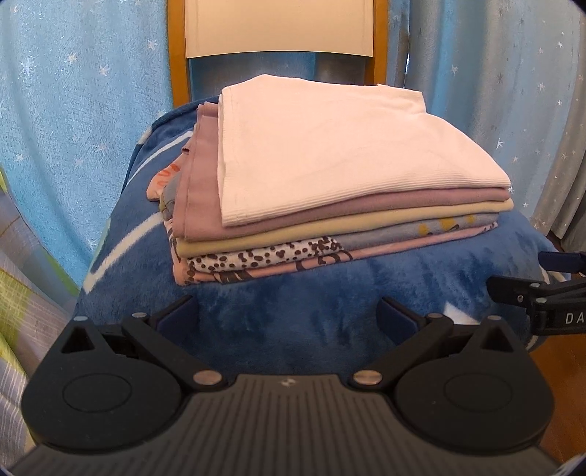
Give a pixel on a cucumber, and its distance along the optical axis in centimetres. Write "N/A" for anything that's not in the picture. N/A
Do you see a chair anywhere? yes
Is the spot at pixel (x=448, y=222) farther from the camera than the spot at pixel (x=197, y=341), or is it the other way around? the spot at pixel (x=448, y=222)
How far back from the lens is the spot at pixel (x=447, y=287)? 17.0cm
